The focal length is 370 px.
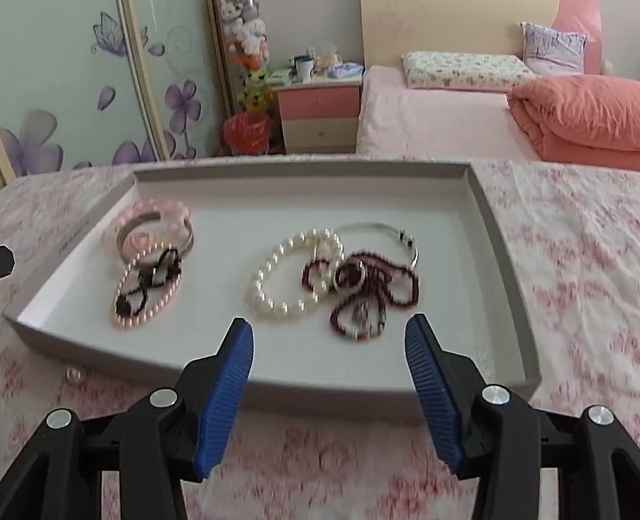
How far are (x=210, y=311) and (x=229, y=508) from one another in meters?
0.126

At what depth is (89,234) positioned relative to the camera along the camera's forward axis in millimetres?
284

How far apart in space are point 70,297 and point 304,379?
7.98 inches

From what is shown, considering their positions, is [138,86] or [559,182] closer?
[559,182]

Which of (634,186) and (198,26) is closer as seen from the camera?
(634,186)

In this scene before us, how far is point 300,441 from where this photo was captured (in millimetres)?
161

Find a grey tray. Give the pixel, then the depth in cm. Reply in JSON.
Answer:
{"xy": [301, 170], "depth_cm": 31.3}

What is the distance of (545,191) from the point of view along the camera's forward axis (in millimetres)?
301

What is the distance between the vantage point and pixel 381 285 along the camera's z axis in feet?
0.731

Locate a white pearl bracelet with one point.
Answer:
[283,286]

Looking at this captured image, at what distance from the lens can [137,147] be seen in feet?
4.595

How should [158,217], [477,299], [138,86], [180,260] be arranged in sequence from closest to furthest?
1. [477,299]
2. [180,260]
3. [158,217]
4. [138,86]

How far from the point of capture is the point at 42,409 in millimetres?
172

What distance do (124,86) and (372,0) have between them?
4.446 ft

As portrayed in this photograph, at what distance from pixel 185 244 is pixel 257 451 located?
0.562 feet

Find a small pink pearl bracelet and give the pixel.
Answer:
(144, 298)

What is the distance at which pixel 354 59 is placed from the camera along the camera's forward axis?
1938 millimetres

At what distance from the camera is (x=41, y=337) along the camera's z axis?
0.183 m

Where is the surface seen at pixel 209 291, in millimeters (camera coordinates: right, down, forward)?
(-75, 22, 243)

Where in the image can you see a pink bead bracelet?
(156, 214)

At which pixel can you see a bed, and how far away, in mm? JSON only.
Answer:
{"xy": [451, 117], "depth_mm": 1246}

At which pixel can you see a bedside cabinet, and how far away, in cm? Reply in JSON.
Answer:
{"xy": [319, 111], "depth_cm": 183.5}

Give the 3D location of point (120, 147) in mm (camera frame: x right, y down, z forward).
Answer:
(-807, -437, 1293)
